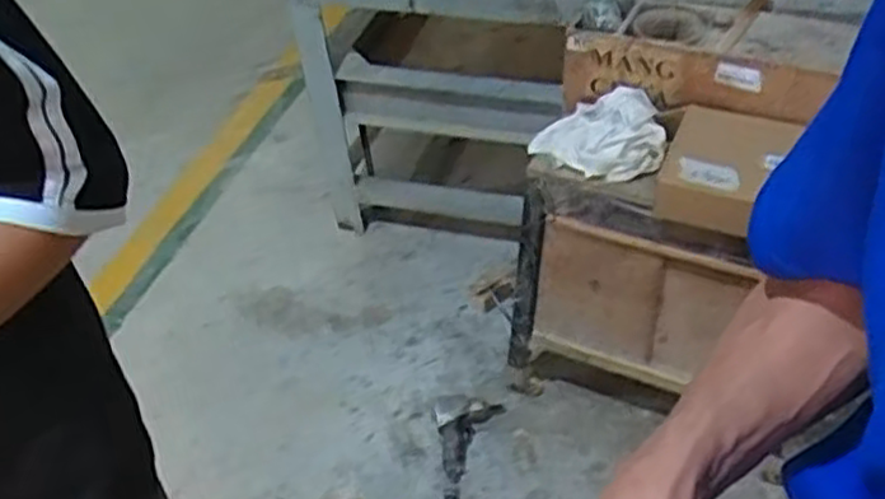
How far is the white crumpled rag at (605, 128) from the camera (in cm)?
136.1
